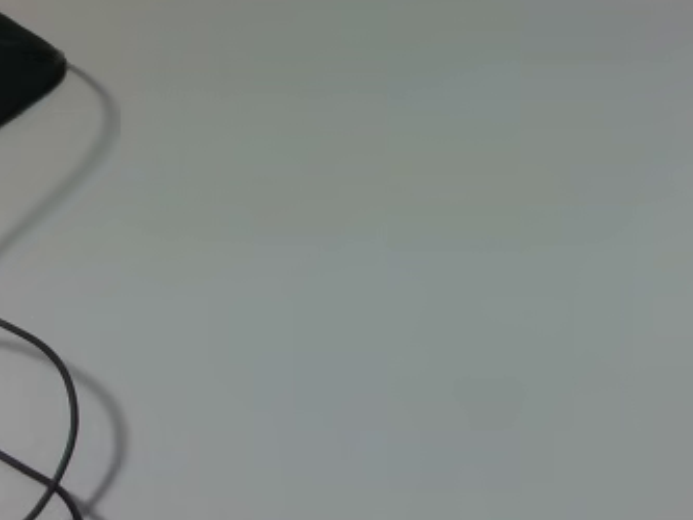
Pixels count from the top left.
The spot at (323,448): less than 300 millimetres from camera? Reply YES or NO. NO.
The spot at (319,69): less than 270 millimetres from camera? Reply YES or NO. NO.
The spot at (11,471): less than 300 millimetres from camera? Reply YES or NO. NO.
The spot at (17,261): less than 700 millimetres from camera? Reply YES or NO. YES.
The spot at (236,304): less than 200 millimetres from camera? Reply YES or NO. NO.
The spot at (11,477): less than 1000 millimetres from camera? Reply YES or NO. YES.
